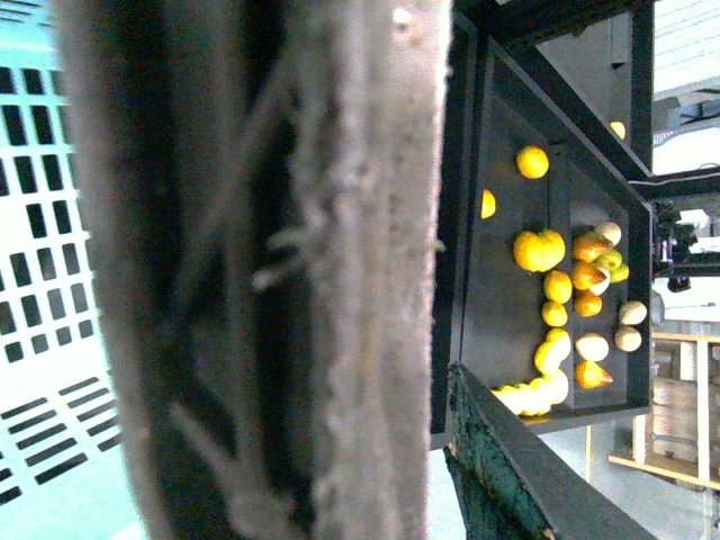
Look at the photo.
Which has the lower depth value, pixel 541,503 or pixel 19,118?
pixel 541,503
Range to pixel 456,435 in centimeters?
around 9.1 centimeters
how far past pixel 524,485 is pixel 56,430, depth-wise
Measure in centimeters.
around 18.2 centimeters
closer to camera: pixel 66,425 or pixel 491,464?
pixel 491,464
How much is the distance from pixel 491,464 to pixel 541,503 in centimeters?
around 1.4 centimeters
